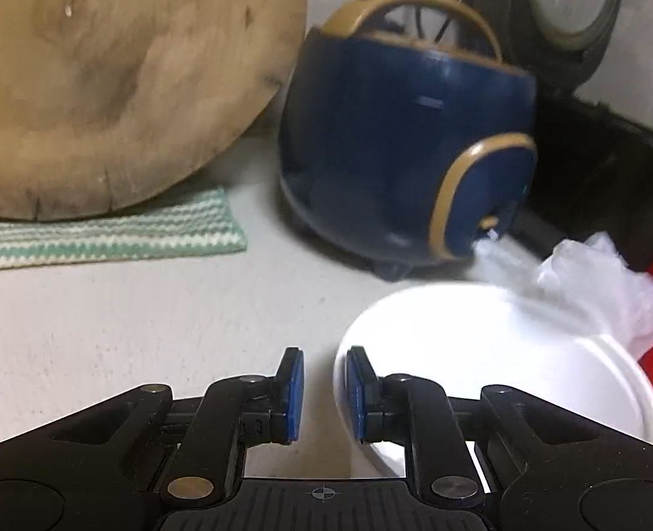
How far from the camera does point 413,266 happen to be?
0.351 m

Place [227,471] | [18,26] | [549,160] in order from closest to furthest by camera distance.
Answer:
[227,471] → [18,26] → [549,160]

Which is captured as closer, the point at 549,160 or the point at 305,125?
the point at 305,125

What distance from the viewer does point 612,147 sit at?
13.45 inches

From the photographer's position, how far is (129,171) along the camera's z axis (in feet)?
1.108

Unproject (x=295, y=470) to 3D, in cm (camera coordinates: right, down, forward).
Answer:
(-1.5, 10.2, 20.6)

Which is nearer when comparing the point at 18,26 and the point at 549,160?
the point at 18,26

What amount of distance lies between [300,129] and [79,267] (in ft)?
0.659

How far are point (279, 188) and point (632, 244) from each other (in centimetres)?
36.7

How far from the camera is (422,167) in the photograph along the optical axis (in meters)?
0.287

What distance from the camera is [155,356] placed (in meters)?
0.253

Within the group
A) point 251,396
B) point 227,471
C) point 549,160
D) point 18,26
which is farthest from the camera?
point 549,160

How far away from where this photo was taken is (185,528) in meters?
0.051

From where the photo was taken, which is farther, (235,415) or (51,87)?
(51,87)

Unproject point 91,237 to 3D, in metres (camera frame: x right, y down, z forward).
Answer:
(-0.181, -0.020, 0.311)

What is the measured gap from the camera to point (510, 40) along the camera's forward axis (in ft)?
1.409

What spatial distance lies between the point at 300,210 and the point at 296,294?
0.240ft

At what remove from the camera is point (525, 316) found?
0.205 metres

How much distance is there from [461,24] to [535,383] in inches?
12.28

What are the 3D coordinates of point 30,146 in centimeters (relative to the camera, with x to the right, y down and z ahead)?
(-24.2, -9.5, 29.7)

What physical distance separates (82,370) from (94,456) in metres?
0.200

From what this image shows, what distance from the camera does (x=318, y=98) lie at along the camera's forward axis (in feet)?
1.003

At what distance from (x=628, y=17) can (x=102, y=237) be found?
0.783 meters
